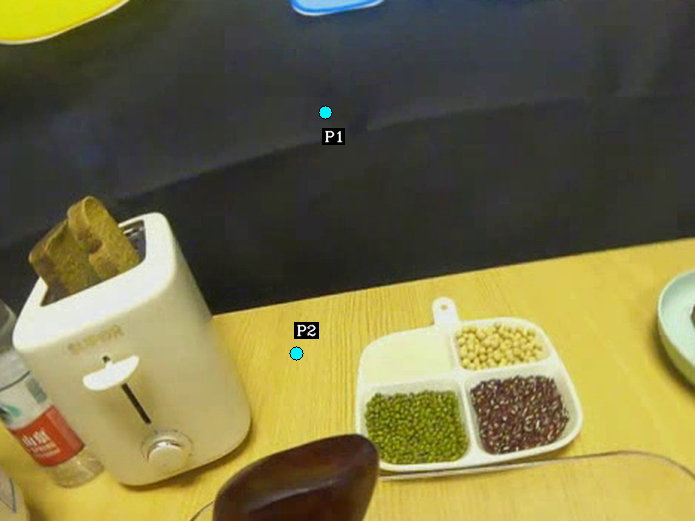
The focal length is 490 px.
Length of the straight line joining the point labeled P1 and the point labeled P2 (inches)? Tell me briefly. That's roughly 12 in.
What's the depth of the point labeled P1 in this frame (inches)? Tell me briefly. Somewhere near 20 in.
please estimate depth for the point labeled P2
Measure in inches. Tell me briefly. 17 in, roughly.
